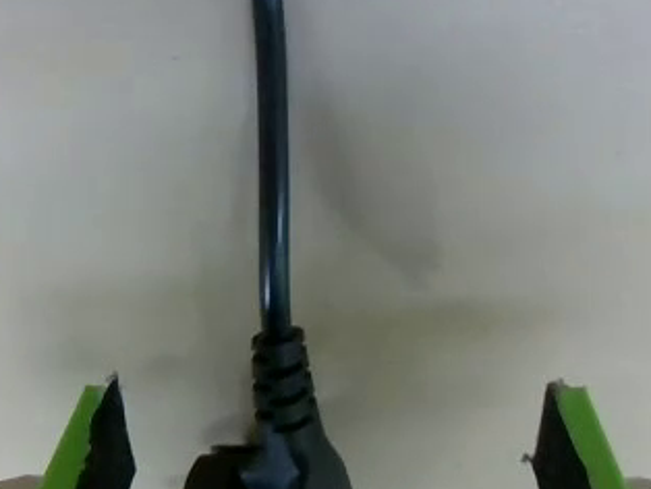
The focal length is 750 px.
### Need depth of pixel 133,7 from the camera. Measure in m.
0.160

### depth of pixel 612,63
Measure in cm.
16.0

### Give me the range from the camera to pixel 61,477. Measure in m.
0.105

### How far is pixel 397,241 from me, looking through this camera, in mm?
177

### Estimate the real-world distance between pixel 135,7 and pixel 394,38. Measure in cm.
5.9

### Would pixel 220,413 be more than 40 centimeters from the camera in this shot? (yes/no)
no

